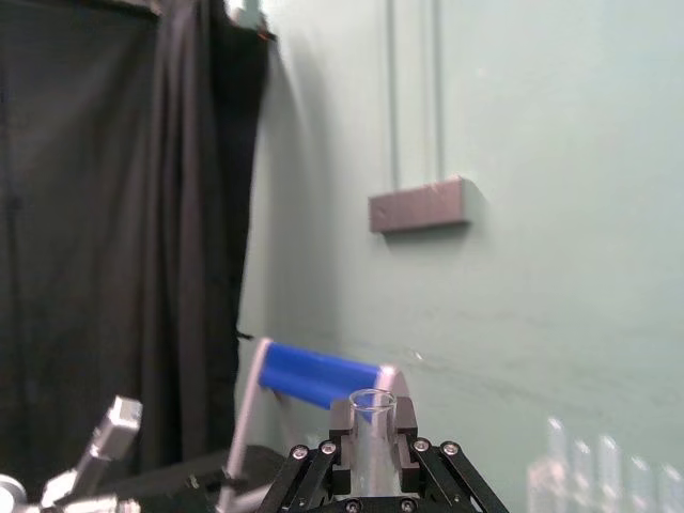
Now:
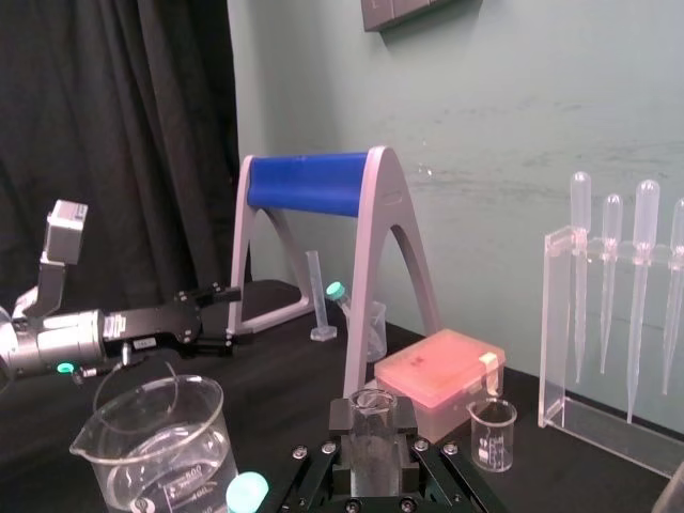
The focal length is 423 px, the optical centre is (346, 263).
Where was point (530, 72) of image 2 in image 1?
[508, 291]
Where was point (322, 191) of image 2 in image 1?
[334, 392]
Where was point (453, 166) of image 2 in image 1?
[441, 355]
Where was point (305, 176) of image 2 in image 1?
[319, 375]
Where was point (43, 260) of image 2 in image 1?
[92, 452]
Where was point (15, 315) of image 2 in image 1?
[44, 504]
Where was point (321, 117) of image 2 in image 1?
[322, 289]
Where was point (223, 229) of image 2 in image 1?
[219, 387]
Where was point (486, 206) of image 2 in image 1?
[470, 397]
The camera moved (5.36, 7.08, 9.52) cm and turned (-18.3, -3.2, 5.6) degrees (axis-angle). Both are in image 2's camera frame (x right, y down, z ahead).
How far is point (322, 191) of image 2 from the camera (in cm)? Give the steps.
In image 1: (334, 392)
Lens distortion: small
Corrected for the turn = (334, 392) rotated by (18.3, 3.2, -5.6) degrees = (363, 253)
Parallax in y = 253 - 191 = 62 px
Pixels from centre = 253 - 263 = -10 px
Depth = (focal length * move down - pixels from centre * move ahead) / parallax = (423 * 7.08 - (-10) * 9.52) / 62 = (2994.84 - (-95.2)) / 62 = 3090.04 / 62 = 49.8 cm
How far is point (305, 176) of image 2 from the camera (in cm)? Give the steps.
In image 1: (319, 375)
Lens distortion: small
Corrected for the turn = (319, 375) rotated by (18.3, 3.2, -5.6) degrees = (347, 238)
Parallax in y = 238 - 176 = 62 px
Pixels from centre = 238 - 263 = -25 px
Depth = (focal length * move down - pixels from centre * move ahead) / parallax = (423 * 7.08 - (-25) * 9.52) / 62 = (2994.84 - (-238)) / 62 = 3232.84 / 62 = 52.1 cm
